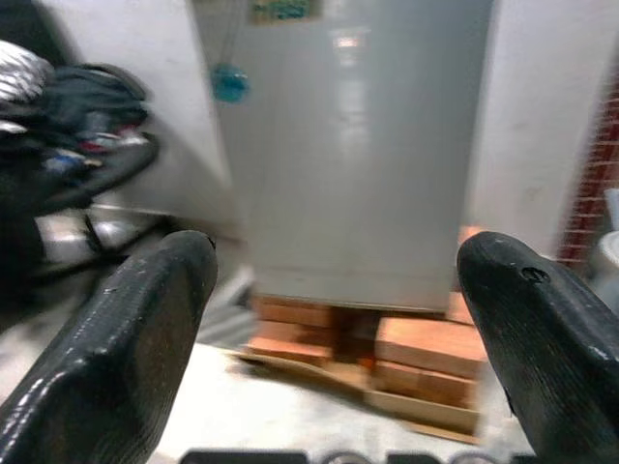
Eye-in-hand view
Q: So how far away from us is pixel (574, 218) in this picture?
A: Approximately 1007 mm
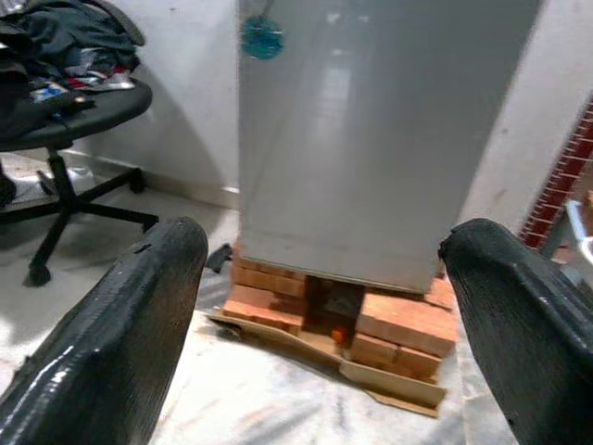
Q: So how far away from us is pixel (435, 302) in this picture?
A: Approximately 827 mm
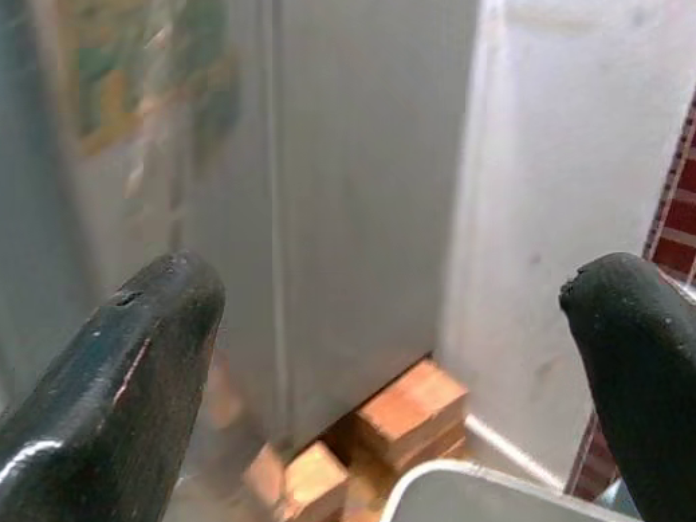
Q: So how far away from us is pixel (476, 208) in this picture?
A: Approximately 887 mm
